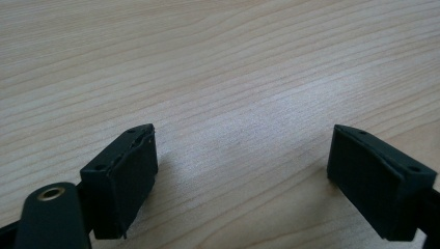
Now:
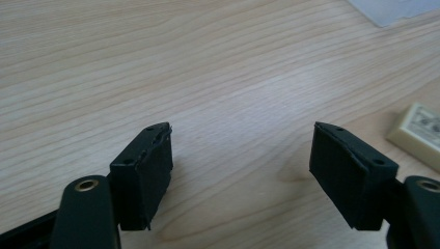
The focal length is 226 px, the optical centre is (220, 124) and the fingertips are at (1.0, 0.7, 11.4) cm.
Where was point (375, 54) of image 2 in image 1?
[432, 55]
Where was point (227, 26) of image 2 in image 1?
[266, 25]
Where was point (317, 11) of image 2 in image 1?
[363, 9]
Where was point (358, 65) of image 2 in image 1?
[413, 68]
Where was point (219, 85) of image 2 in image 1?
[259, 87]
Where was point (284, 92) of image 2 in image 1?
[330, 97]
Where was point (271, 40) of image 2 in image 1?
[313, 40]
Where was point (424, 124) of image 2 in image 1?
out of view
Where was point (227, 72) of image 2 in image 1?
[267, 73]
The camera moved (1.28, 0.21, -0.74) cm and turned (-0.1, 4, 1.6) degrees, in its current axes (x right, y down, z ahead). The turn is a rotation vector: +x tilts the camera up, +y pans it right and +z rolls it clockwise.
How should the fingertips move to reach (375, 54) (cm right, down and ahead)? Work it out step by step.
Same point in image 1: (432, 55)
Lens distortion: small
With the camera's turn undone = (432, 55) rotated by (0.1, -4, -1.6) degrees = (402, 53)
Disparity in x = 402 - 375 = 27 px
Pixels from centre = 402 - 220 = 182 px
Depth = (focal length * move right - pixels from centre * move ahead) / disparity = (226 * 1.28 - 182 * (-0.74)) / 27 = (289.28 - (-134.68)) / 27 = 423.96 / 27 = 15.7 cm
Right of the camera = (x - centre x) * depth / focal length = (375 - 220) * 15.7 / 226 = 10.8 cm
Down from the camera = (y - centre y) * depth / focal length = (54 - 124) * 15.7 / 226 = -4.9 cm
Offset = (right, down, depth) - fingertips = (10.8, -4.9, 15.7) - (1.0, 0.7, 11.4) = (9.8, -5.6, 4.3) cm
Between the fingers? no
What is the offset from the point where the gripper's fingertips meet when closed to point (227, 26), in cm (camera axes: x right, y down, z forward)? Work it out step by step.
Same point in image 1: (266, 25)
Lens distortion: small
With the camera's turn undone = (266, 25) rotated by (0.1, -4, -1.6) degrees = (247, 25)
Disparity in x = 247 - 227 = 20 px
Pixels from centre = 247 - 220 = 27 px
Depth = (focal length * move right - pixels from centre * move ahead) / disparity = (226 * 1.28 - 27 * (-0.74)) / 20 = (289.28 - (-19.98)) / 20 = 309.26 / 20 = 15.5 cm
Right of the camera = (x - centre x) * depth / focal length = (227 - 220) * 15.5 / 226 = 0.5 cm
Down from the camera = (y - centre y) * depth / focal length = (26 - 124) * 15.5 / 226 = -6.7 cm
Offset = (right, down, depth) - fingertips = (0.5, -6.7, 15.5) - (1.0, 0.7, 11.4) = (-0.5, -7.4, 4.1) cm
Between the fingers? no
